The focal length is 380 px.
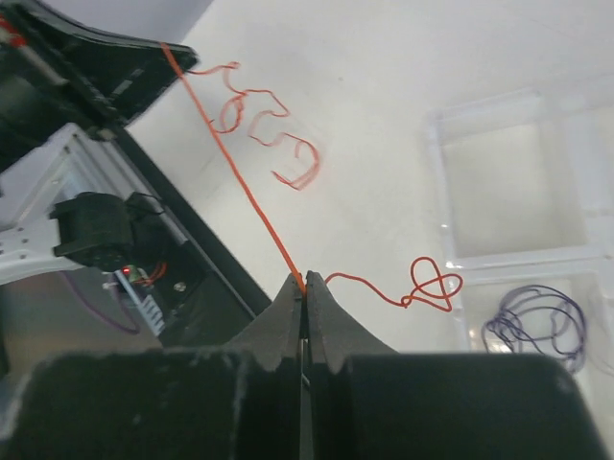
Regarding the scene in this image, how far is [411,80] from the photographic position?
0.46m

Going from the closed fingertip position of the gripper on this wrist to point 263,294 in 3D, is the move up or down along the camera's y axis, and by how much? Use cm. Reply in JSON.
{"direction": "down", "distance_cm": 5.9}

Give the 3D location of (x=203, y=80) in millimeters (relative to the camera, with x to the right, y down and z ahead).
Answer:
(-164, -243, 586)

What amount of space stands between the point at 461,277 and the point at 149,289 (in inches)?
16.88

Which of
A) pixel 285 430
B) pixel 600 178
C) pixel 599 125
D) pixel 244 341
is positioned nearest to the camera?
pixel 285 430

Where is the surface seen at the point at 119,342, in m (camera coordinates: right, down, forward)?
(-0.284, 0.162, 0.560)

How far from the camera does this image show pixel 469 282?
0.39m

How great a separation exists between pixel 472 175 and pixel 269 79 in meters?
0.31

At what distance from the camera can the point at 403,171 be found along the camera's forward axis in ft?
1.44

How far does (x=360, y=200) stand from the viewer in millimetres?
454

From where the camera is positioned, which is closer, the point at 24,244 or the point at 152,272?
the point at 24,244

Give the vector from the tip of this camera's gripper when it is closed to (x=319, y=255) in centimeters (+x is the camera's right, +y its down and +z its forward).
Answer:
(1.6, 0.7, 31.2)

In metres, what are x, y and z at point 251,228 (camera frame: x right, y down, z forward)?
(-0.076, -0.009, 0.505)

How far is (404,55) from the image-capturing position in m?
0.46

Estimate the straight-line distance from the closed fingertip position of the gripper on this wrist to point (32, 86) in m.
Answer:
0.24

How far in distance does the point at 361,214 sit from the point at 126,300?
38.3cm

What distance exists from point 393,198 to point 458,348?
17.7cm

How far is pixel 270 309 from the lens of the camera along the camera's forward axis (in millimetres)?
103

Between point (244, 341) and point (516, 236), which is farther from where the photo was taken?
point (516, 236)

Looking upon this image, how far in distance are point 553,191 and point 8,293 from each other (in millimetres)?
867

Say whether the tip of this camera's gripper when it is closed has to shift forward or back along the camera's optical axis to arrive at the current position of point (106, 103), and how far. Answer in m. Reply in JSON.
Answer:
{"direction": "forward", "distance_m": 0.128}

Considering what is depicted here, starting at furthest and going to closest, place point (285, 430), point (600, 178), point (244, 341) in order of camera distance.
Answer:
point (600, 178) > point (244, 341) > point (285, 430)

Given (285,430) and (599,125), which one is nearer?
(285,430)

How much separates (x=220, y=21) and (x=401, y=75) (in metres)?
0.32

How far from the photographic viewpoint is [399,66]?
46.4 centimetres

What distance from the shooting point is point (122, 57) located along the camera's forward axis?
274mm

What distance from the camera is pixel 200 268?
52.0 cm
